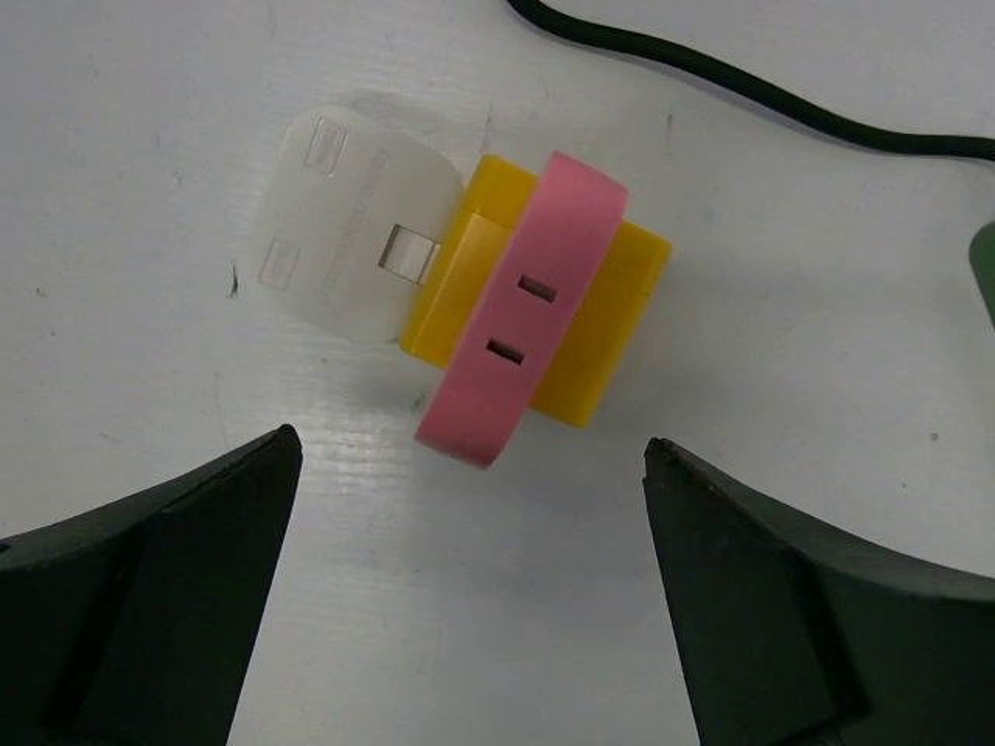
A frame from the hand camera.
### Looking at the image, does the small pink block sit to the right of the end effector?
Yes

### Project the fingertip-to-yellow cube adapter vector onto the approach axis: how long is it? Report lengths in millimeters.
Approx. 59mm

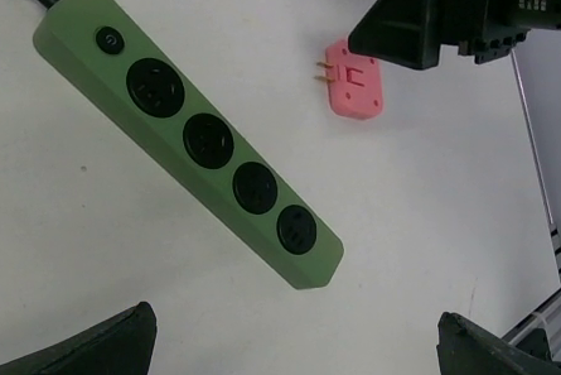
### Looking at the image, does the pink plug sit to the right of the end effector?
Yes

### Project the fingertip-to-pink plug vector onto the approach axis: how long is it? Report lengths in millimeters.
Approx. 325mm

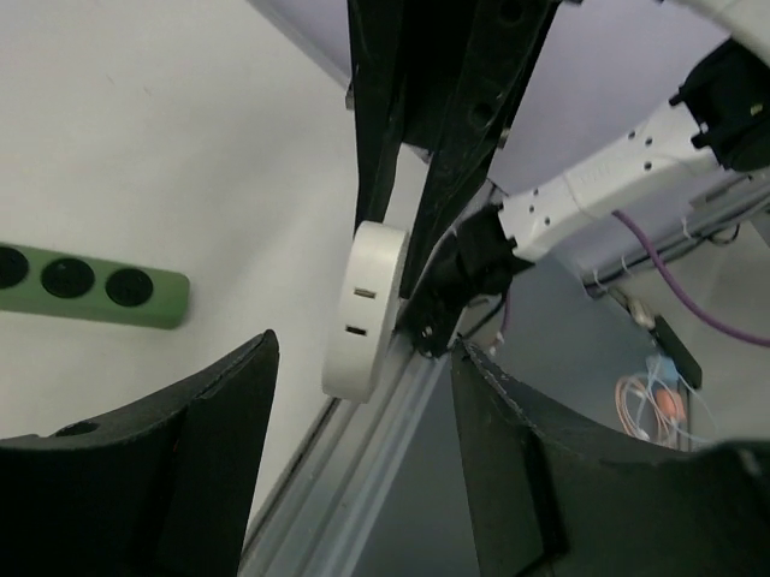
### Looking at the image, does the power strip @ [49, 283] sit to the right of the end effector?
No

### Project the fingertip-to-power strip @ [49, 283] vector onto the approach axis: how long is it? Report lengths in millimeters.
Approx. 154mm

